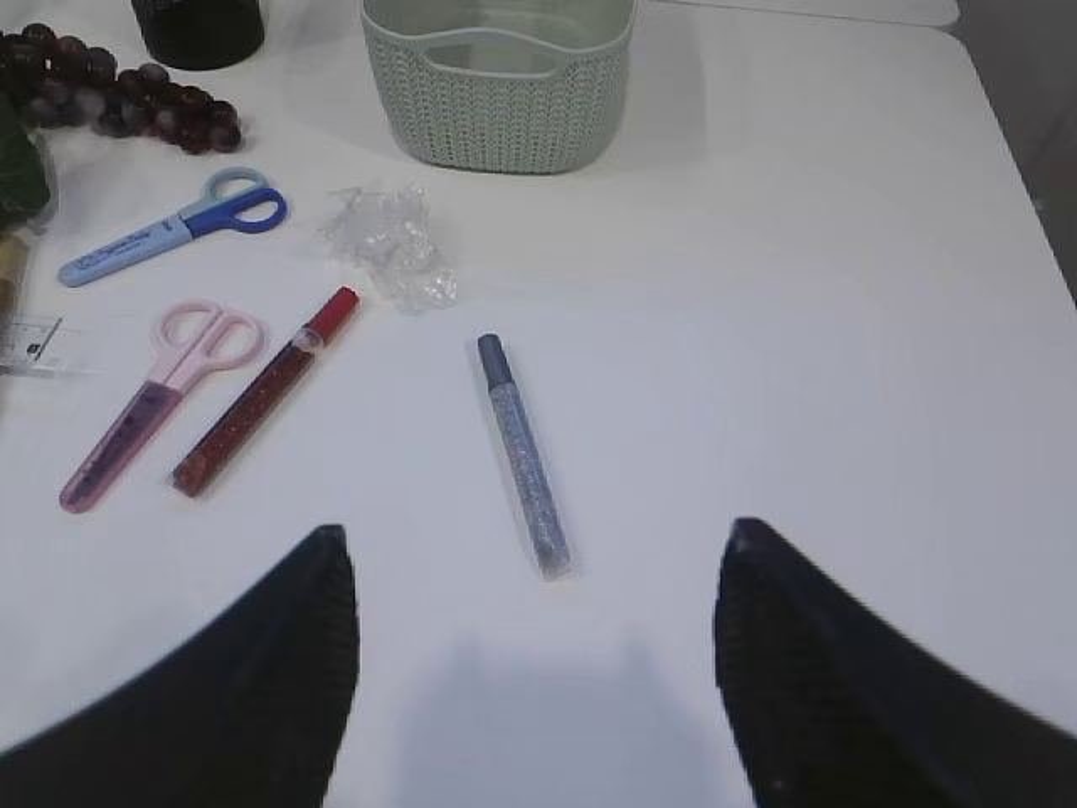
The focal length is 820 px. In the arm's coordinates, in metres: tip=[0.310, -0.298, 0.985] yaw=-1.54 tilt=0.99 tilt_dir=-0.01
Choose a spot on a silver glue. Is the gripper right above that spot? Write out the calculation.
Silver glue: pixel (522, 451)
Where the gripper would land: (480, 758)
Gap right in the picture ≈ 0.016 m
Gap up in the picture ≈ 0.127 m
Picture right, in the arm's axes = (cos(yaw), sin(yaw)) = (cos(-1.54), sin(-1.54)) = (0.031, -1.000)
Picture up, in the arm's axes = (-sin(yaw), cos(yaw)) = (1.000, 0.031)
Move = gap right · picture right + gap up · picture up = 0.016 · (0.031, -1.000) + 0.127 · (1.000, 0.031) = (0.127, -0.012) m
Target = tip + move = (0.310, -0.298) + (0.127, -0.012) = (0.437, -0.310) m
Distance to move = √(0.127² + (-0.012)²) = 0.128 m
Lined up (within 0.02 m)? 0.128 ≥ 0.02, so no
